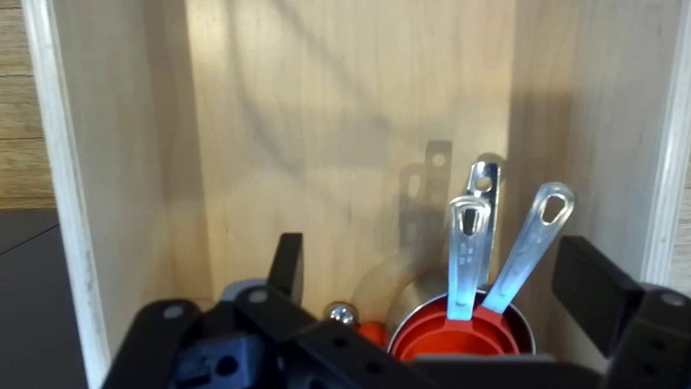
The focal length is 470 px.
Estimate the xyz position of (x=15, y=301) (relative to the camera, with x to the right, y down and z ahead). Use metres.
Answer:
(-0.404, 0.132, 0.568)

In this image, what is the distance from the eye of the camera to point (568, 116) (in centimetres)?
27.2

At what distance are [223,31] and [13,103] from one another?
3.397 ft

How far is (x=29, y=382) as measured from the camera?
40.9 cm

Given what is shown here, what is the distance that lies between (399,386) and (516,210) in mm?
233

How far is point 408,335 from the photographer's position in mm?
273

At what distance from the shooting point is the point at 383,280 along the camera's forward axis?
305mm

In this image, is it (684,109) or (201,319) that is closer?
(201,319)

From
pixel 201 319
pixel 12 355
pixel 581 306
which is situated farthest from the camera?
pixel 12 355

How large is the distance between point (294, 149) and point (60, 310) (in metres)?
0.434

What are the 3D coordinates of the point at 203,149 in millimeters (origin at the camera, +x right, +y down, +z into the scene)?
(-86, -27, 283)

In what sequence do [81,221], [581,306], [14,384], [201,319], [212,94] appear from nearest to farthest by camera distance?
[201,319] → [581,306] → [81,221] → [212,94] → [14,384]

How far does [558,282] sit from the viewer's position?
158 mm

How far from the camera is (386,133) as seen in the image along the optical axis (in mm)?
280

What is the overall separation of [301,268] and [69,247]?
0.123 m

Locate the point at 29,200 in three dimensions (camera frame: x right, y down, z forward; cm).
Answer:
(-74.6, 1.4, 109.6)

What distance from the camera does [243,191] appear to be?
0.290 meters

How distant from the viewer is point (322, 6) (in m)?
0.263

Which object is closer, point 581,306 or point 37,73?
point 581,306

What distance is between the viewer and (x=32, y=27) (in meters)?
0.186

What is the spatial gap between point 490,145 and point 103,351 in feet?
0.769

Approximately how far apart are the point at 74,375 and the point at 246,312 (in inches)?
16.14

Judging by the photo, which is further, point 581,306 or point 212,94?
point 212,94
